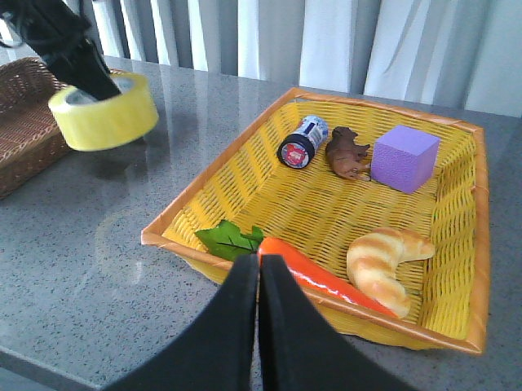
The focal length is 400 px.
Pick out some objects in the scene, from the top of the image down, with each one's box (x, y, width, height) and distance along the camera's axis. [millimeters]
- brown wicker basket: [0, 57, 70, 142], 516 mm
- yellow tray: [142, 88, 347, 266], 500 mm
- purple cube: [371, 125, 69, 69], 508 mm
- brown toy animal: [325, 126, 44, 55], 560 mm
- croissant: [347, 227, 88, 91], 385 mm
- orange toy carrot: [258, 237, 138, 81], 371 mm

